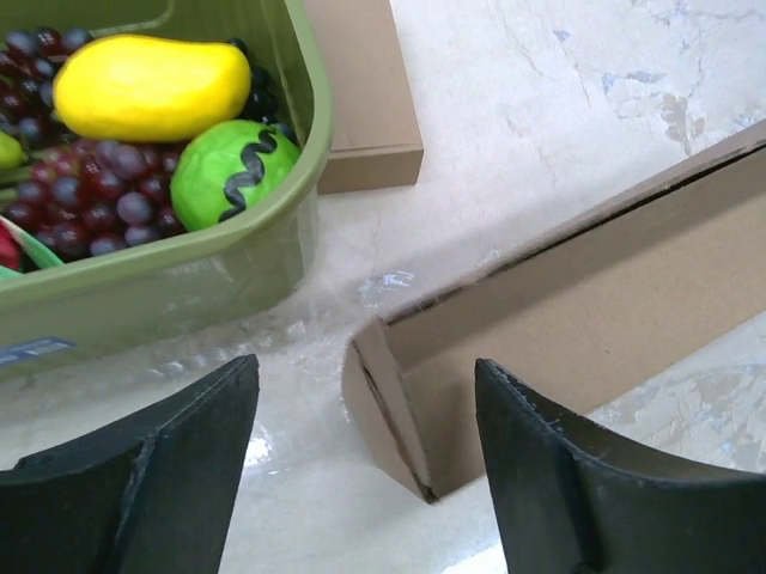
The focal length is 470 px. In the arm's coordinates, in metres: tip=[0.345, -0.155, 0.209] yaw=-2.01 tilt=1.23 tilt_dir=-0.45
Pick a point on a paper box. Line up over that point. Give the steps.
Paper box: pixel (605, 301)
Where the gripper would land: (363, 428)
Offset right in the picture ≈ 0.096 m
Offset up in the picture ≈ 0.033 m
Picture right, in the arm's axes = (cos(yaw), sin(yaw)) = (cos(-2.01), sin(-2.01)) = (-0.425, -0.905)
Picture up, in the arm's axes = (-sin(yaw), cos(yaw)) = (0.905, -0.425)
Move = offset right · picture right + offset up · picture up = 0.096 · (-0.425, -0.905) + 0.033 · (0.905, -0.425) = (-0.011, -0.101) m
Target = tip + move = (0.345, -0.155) + (-0.011, -0.101) = (0.334, -0.256) m
Length of the move = √((-0.011)² + (-0.101)²) = 0.102 m
Lined up before the move (within 0.02 m)? 0.102 ≥ 0.02, so no
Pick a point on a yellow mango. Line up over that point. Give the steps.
Yellow mango: pixel (128, 89)
Where the gripper would land: (363, 428)
Offset right in the picture ≈ -0.147 m
Offset up in the picture ≈ 0.185 m
Picture right, in the arm's axes = (cos(yaw), sin(yaw)) = (cos(-2.01), sin(-2.01)) = (-0.425, -0.905)
Picture up, in the arm's axes = (-sin(yaw), cos(yaw)) = (0.905, -0.425)
Move = offset right · picture right + offset up · picture up = -0.147 · (-0.425, -0.905) + 0.185 · (0.905, -0.425) = (0.230, 0.054) m
Target = tip + move = (0.345, -0.155) + (0.230, 0.054) = (0.575, -0.101) m
Length of the move = √(0.230² + 0.054²) = 0.236 m
Lined up before the move (within 0.02 m)? 0.236 ≥ 0.02, so no
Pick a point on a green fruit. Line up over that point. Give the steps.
Green fruit: pixel (237, 162)
Where the gripper would land: (363, 428)
Offset right in the picture ≈ -0.069 m
Offset up in the picture ≈ 0.121 m
Picture right, in the arm's axes = (cos(yaw), sin(yaw)) = (cos(-2.01), sin(-2.01)) = (-0.425, -0.905)
Picture up, in the arm's axes = (-sin(yaw), cos(yaw)) = (0.905, -0.425)
Move = offset right · picture right + offset up · picture up = -0.069 · (-0.425, -0.905) + 0.121 · (0.905, -0.425) = (0.139, 0.011) m
Target = tip + move = (0.345, -0.155) + (0.139, 0.011) = (0.484, -0.144) m
Length of the move = √(0.139² + 0.011²) = 0.139 m
Lined up before the move (within 0.02 m)? 0.139 ≥ 0.02, so no
